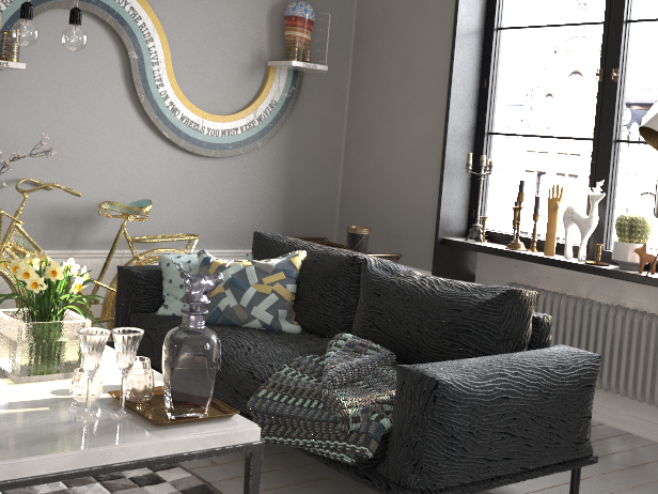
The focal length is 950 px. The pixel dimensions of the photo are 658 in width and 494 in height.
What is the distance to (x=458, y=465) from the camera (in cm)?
299

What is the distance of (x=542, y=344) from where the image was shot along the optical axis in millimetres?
3577

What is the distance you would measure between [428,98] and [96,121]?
1.82 m

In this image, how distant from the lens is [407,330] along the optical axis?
370cm

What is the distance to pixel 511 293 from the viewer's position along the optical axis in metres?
3.46

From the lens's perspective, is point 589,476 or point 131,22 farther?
point 131,22

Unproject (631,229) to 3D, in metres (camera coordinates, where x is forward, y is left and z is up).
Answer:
(4.30, -1.40, 0.08)

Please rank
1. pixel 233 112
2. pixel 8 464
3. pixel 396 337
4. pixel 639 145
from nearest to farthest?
pixel 8 464
pixel 396 337
pixel 233 112
pixel 639 145

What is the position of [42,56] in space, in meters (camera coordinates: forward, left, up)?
(4.78, 1.44, 0.96)

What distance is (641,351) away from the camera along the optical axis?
4.40 meters

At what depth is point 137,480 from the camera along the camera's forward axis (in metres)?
3.47

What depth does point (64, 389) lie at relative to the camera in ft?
9.02

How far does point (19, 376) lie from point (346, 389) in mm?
1057

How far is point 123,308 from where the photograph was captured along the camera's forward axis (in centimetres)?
460

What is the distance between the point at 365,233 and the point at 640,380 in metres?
1.67

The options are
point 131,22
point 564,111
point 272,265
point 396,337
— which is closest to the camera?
point 396,337

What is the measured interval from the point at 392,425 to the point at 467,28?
9.08 feet

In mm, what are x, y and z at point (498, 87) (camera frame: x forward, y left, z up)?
(5358, -977, 920)

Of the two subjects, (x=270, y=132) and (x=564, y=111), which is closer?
(x=270, y=132)

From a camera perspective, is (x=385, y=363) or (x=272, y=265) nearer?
(x=385, y=363)

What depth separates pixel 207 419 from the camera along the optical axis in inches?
100

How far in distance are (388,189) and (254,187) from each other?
79 centimetres

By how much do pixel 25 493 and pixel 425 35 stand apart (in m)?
3.27
